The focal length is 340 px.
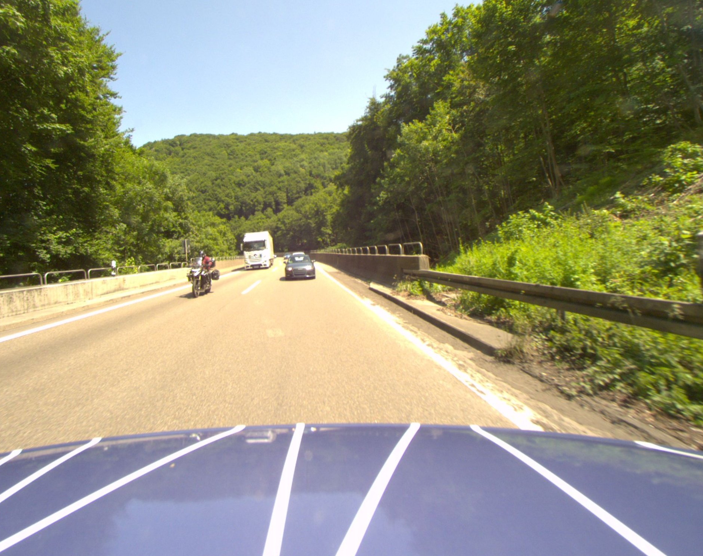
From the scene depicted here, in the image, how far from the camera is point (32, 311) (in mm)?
8526

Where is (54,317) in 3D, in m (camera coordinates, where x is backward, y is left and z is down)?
(-8.52, 8.45, 1.16)

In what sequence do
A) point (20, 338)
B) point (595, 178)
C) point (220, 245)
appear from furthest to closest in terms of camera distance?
1. point (220, 245)
2. point (595, 178)
3. point (20, 338)

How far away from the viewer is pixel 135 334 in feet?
23.0

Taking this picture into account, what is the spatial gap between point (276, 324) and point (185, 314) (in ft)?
11.5

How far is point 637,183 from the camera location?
15.3m

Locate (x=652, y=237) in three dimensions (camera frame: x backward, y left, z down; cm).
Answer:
(-904, -682, -99)

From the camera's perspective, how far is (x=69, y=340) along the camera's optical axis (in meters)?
6.52

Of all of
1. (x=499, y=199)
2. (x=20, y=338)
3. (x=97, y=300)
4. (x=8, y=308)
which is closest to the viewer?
(x=20, y=338)

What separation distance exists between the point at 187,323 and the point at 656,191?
45.8 feet

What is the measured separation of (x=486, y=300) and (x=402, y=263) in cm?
526

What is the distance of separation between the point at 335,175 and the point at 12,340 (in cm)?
6722

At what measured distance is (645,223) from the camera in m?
10.6

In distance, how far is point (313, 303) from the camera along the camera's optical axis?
10.2 meters

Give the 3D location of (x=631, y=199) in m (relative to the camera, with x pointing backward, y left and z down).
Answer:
(-11.64, -8.32, -2.44)

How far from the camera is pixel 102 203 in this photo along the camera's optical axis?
65.2ft

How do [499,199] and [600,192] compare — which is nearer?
[600,192]

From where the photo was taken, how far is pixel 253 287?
16.3 m

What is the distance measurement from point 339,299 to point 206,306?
4.38 meters

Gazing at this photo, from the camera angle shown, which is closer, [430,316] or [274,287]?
[430,316]

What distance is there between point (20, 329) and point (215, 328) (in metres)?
5.11

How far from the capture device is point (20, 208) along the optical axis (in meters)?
12.7

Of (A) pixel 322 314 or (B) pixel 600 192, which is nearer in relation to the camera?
(A) pixel 322 314
